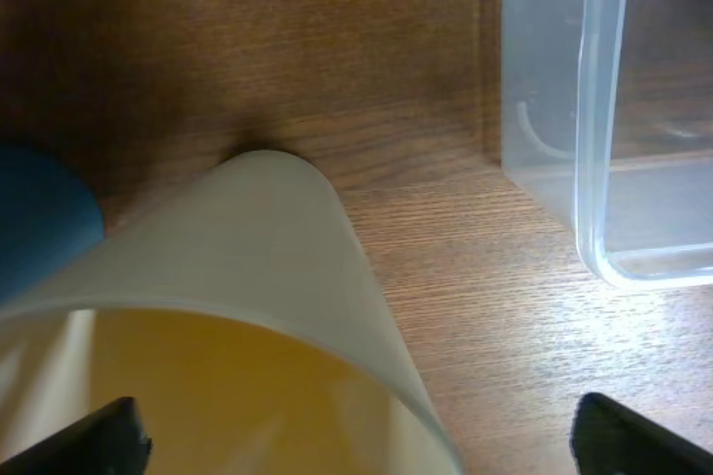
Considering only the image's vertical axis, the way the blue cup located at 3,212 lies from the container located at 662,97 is down.
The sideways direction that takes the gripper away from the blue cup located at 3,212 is right.
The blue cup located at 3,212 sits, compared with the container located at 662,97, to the left in the photo.
